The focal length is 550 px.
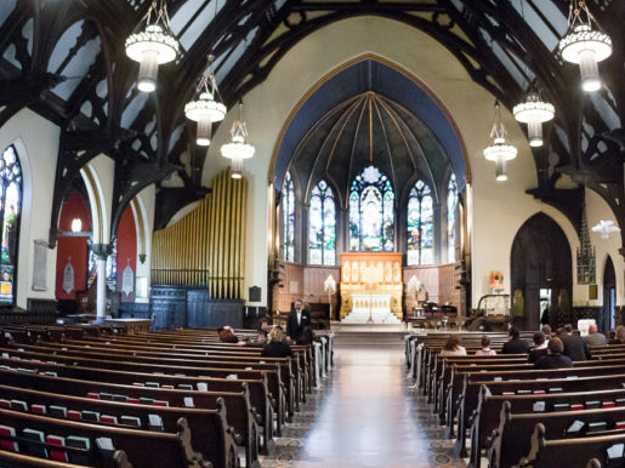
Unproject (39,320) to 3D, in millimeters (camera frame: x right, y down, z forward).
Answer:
(-7227, 2346, 15353)

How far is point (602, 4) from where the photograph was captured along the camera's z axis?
13.3 metres

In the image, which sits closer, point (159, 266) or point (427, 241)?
point (159, 266)

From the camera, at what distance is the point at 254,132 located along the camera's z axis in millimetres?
22745

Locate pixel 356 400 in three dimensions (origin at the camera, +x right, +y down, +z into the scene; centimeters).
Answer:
(71, 257, 835)

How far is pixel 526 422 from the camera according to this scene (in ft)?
12.2

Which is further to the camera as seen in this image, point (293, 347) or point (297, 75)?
point (297, 75)

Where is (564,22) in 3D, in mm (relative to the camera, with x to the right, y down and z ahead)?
(7390, -6148, 15414)

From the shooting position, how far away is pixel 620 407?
366 centimetres

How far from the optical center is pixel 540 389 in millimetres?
4987

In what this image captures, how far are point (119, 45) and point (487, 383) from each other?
44.7 ft

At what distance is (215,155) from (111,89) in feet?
26.2

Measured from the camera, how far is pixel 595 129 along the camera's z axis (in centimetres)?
1675

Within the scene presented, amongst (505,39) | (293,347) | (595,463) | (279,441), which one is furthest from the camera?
(505,39)

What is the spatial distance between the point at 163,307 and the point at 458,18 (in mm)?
15958

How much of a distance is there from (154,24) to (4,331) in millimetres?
6205

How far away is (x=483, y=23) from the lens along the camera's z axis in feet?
59.3

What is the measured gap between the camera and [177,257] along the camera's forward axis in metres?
22.9

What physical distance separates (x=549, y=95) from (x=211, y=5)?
1117 cm

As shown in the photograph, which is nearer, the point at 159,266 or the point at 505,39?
the point at 505,39

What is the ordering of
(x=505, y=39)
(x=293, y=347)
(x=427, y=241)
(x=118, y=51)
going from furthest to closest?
(x=427, y=241) > (x=505, y=39) > (x=118, y=51) > (x=293, y=347)

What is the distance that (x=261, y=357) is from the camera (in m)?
7.47

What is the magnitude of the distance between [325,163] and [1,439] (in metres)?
25.7
